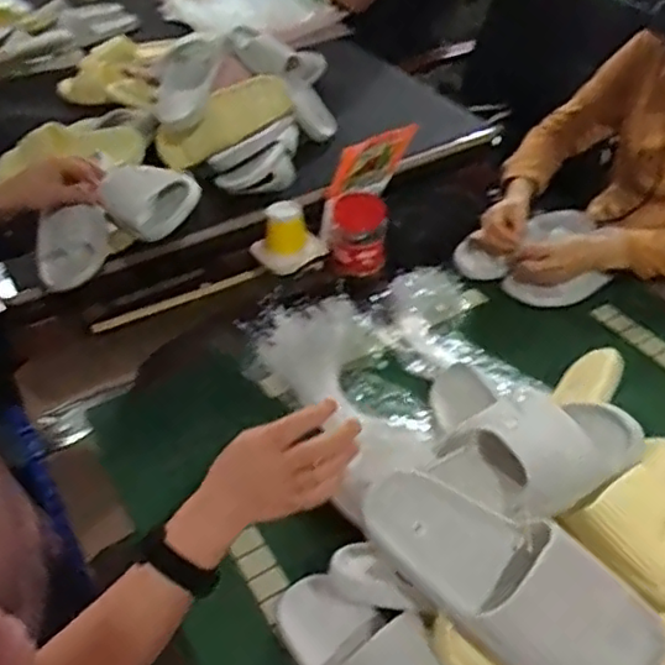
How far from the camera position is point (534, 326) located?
44.63 inches

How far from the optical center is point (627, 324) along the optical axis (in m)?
1.090

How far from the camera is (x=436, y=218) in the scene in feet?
4.166

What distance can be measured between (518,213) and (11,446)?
804mm

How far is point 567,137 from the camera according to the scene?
3.938ft

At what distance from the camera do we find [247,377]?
104.0cm

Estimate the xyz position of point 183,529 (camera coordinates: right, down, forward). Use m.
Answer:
(-0.128, 0.169, 0.646)

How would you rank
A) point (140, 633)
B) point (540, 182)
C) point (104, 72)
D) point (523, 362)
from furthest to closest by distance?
point (104, 72) > point (540, 182) > point (523, 362) > point (140, 633)

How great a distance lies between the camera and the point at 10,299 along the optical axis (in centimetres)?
102.7

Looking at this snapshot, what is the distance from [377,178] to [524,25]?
2.802 feet

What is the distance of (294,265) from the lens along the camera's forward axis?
3.804 ft

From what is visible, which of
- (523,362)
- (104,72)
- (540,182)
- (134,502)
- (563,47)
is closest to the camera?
(134,502)

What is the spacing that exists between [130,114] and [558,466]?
0.917 meters

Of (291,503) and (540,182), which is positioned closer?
(291,503)

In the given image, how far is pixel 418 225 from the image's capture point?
4.086ft

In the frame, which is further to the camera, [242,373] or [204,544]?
[242,373]

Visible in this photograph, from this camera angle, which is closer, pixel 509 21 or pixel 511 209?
pixel 511 209

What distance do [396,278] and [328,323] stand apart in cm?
13.4

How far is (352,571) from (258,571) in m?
0.163

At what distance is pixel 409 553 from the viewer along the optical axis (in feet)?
2.141

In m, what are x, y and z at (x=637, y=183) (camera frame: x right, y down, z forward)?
(0.533, -0.261, 1.271)

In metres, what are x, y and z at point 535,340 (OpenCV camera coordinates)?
(0.310, 0.011, 1.124)

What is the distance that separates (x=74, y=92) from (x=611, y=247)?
1093 millimetres
